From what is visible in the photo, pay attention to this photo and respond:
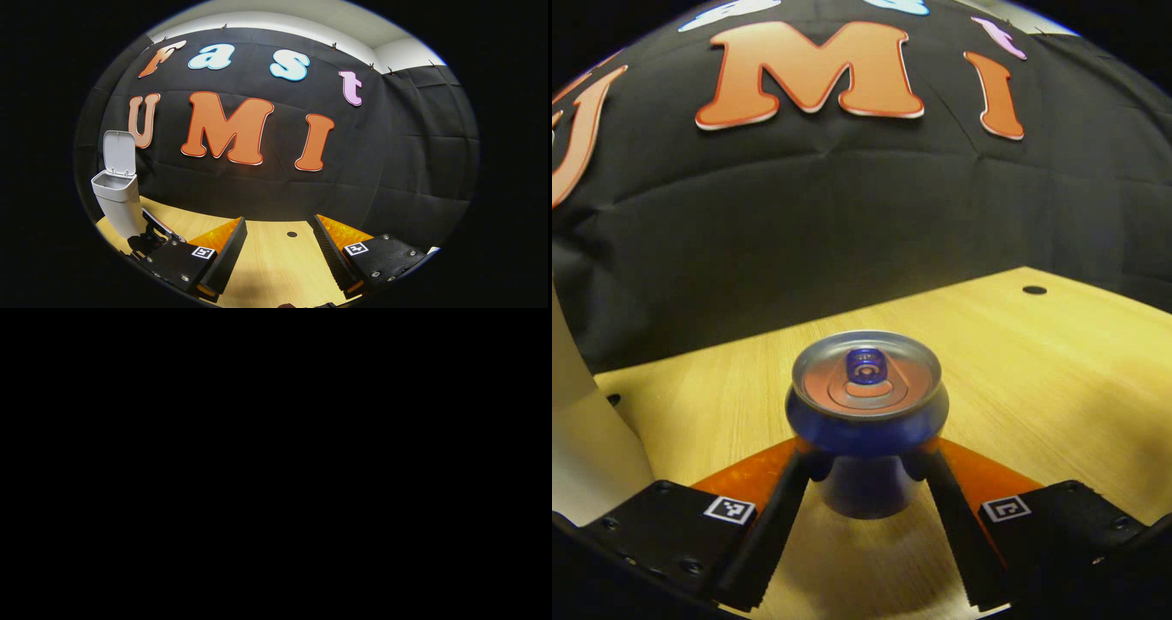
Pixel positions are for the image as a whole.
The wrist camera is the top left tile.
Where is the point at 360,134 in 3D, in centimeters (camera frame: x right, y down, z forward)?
(49.2, -14.6, 66.2)

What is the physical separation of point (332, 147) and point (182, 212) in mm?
858

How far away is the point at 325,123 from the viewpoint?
60.6cm

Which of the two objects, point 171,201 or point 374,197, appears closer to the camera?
point 171,201

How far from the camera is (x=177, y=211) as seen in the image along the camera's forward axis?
1.758ft

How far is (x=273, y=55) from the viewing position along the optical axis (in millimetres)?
500

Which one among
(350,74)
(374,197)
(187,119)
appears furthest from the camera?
(374,197)

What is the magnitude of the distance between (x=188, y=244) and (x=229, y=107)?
54.4 cm

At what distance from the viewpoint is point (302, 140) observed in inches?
23.43

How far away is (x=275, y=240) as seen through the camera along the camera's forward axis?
0.507 m

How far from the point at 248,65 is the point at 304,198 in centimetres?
77.5

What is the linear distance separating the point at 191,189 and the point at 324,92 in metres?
0.831

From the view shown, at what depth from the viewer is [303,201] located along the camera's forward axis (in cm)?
65.6

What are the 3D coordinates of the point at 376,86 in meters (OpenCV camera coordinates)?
(0.712, -0.556, 0.632)

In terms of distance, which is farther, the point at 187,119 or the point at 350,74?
the point at 350,74

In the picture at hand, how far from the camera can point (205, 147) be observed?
20.04 inches

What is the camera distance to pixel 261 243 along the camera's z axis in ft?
1.551
